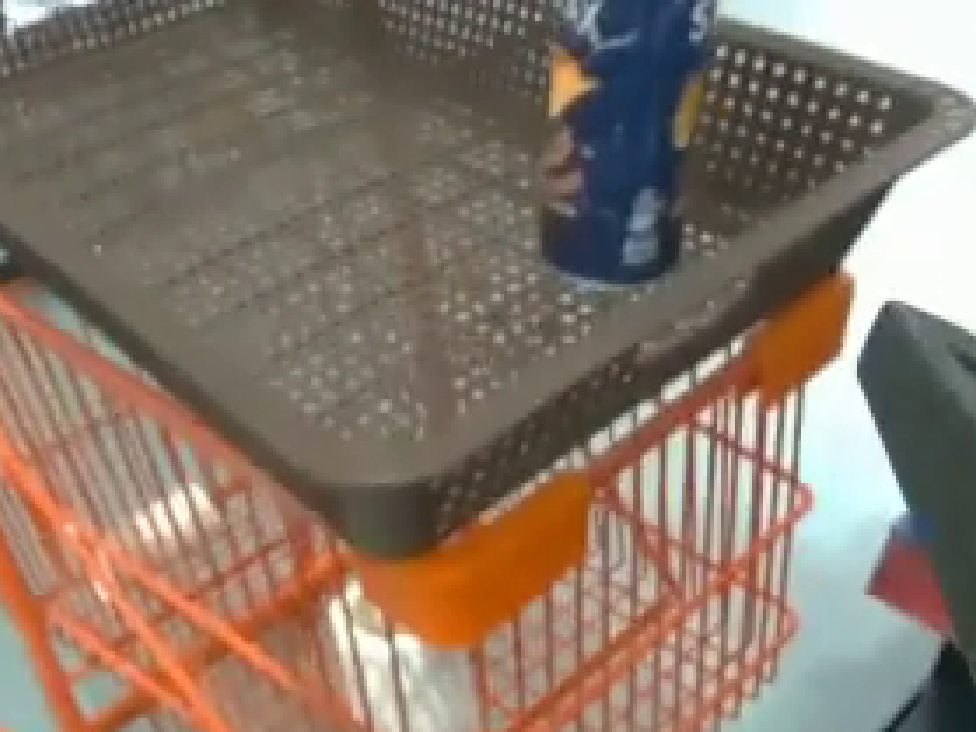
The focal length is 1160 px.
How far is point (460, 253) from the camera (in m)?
0.564
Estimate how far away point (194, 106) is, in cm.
69.0
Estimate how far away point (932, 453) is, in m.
0.114
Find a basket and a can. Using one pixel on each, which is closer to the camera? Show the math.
Basket: pixel (222, 173), depth ≈ 63.8 cm
Can: pixel (641, 40), depth ≈ 44.4 cm
Depths: 44.4 < 63.8
Answer: can
